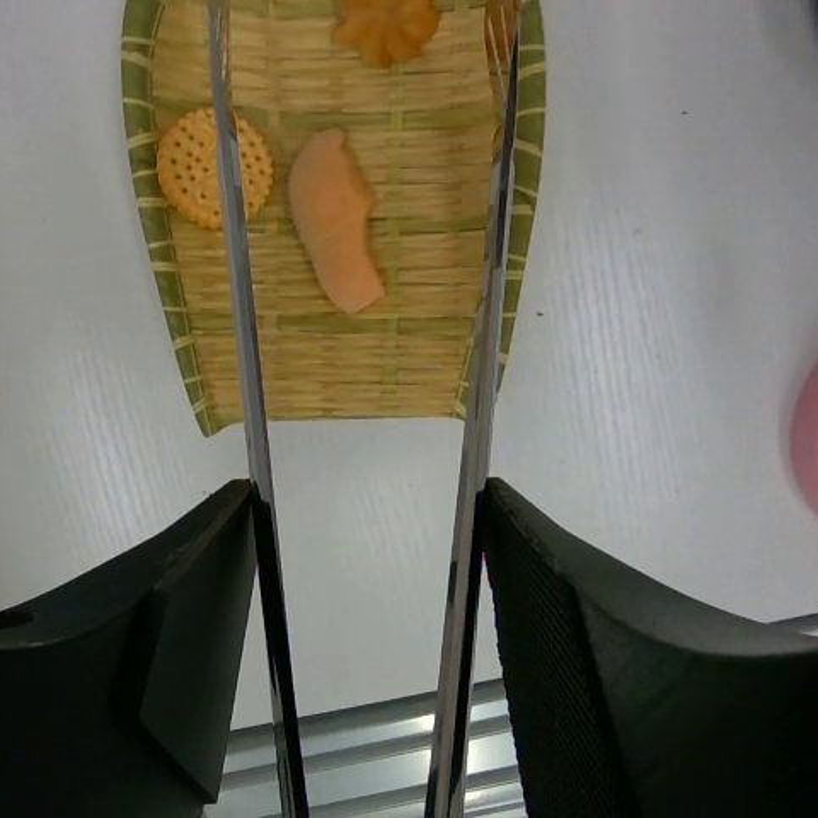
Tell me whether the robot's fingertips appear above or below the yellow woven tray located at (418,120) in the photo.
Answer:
Below.
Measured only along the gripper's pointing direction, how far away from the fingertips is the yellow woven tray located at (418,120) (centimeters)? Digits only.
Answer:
19.9
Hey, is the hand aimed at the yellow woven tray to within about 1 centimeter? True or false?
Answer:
False.
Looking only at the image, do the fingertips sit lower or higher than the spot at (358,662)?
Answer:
Higher.
